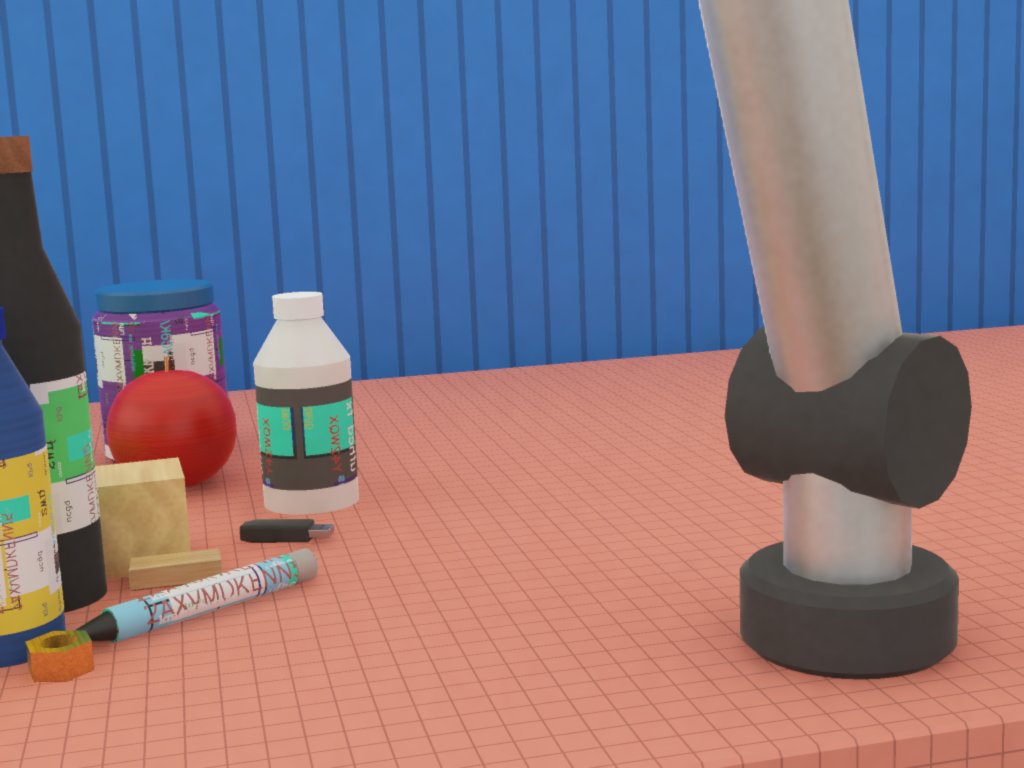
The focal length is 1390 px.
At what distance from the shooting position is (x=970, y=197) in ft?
4.865

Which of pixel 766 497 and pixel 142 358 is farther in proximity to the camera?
pixel 142 358

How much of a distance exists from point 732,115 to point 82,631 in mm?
358

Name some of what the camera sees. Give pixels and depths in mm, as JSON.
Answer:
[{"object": "block", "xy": [173, 569], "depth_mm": 716}, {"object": "USB stick", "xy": [283, 530], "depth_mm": 783}]

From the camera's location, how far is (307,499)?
0.841m

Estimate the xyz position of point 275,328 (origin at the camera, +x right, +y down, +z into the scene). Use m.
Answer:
(-0.143, -0.034, 0.843)

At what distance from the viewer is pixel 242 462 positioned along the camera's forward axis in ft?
3.226

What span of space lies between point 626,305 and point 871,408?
87.6cm

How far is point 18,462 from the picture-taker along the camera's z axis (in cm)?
60.9

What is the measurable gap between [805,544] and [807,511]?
15 millimetres

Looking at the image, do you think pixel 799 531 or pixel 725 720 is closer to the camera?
pixel 725 720

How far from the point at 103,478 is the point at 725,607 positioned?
0.335 m

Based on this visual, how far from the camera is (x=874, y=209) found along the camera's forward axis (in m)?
0.536

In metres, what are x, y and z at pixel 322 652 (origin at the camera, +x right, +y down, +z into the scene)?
(-0.084, 0.119, 0.619)

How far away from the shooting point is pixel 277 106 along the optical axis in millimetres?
1299

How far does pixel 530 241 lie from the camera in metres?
1.378

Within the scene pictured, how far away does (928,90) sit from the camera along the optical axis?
145.1 cm

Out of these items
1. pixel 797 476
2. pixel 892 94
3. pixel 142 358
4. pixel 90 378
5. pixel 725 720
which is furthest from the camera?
pixel 892 94
